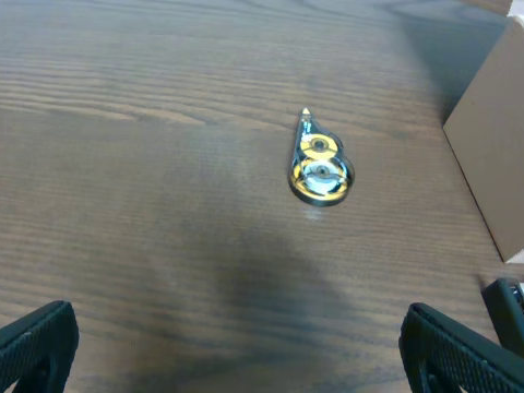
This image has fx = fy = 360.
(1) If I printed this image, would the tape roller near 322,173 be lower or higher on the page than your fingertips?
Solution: In the image, the tape roller near 322,173 appears higher than the fingertips.
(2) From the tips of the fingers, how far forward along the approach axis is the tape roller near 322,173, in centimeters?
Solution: 16.9 cm from the fingertips.
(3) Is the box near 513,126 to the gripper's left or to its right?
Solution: Right, judging by the image.
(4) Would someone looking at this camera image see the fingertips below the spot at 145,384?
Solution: No.
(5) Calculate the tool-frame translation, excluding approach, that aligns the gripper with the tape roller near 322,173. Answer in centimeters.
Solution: The gripper should go 6.3 cm to the right and 2.6 cm down.
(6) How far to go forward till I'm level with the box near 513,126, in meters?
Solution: 0.153 m ahead.
